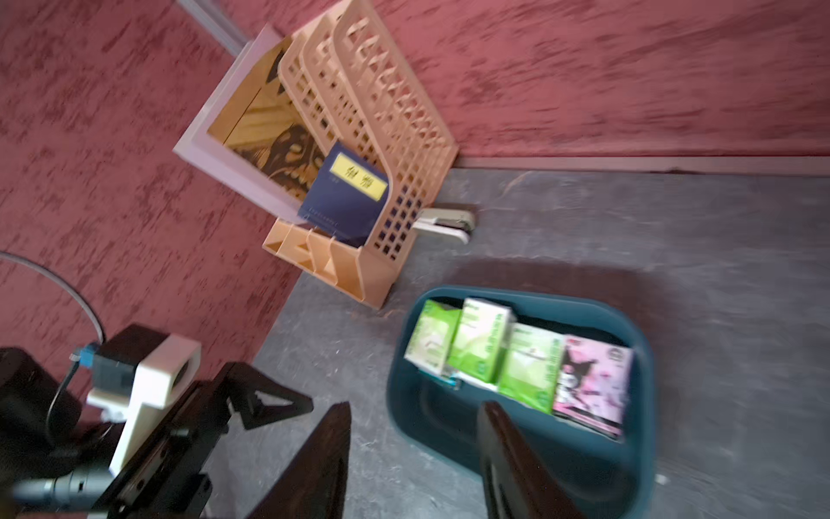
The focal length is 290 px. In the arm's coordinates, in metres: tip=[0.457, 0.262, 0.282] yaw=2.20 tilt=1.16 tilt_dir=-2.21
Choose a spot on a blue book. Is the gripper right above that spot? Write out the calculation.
Blue book: at (344, 202)
Spot straight below the gripper: (569, 455)
Gap right in the image: about -0.233 m
Gap up in the image: about 0.331 m
Image right, in the arm's axes = (cos(yaw), sin(yaw)) = (cos(2.20), sin(2.20)) = (-0.589, 0.808)
Image up, in the arm's axes = (-sin(yaw), cos(yaw)) = (-0.808, -0.589)
Move = gap right * image right + gap up * image up = -0.233 * (-0.589, 0.808) + 0.331 * (-0.808, -0.589) = (-0.130, -0.383) m
Target = tip + move = (0.457, 0.262) + (-0.130, -0.383) = (0.327, -0.121) m
Distance to move = sqrt((-0.130)^2 + (-0.383)^2) = 0.404 m
Lined up (within 0.02 m)? 0.404 >= 0.02, so no
